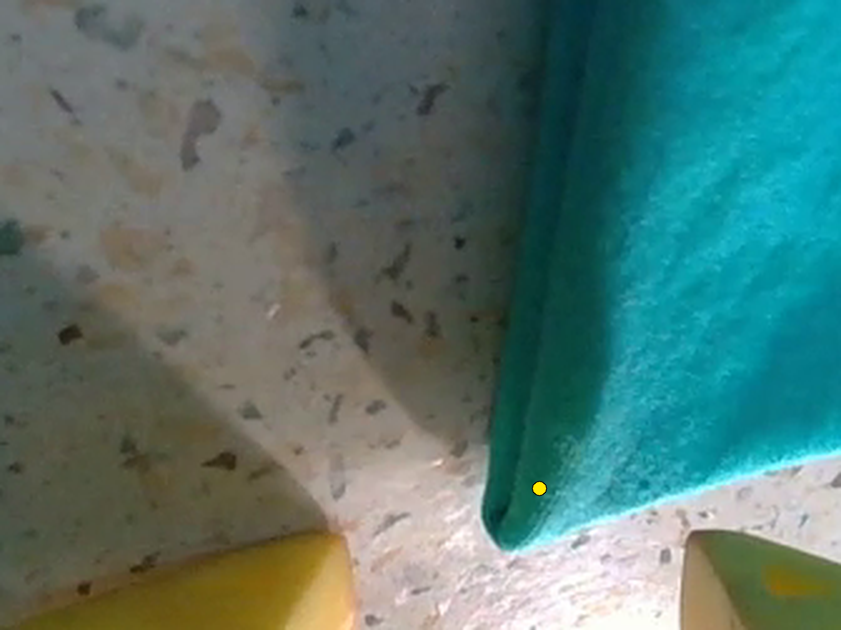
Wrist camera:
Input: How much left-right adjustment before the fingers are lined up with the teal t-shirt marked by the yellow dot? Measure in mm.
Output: Right: 2 mm
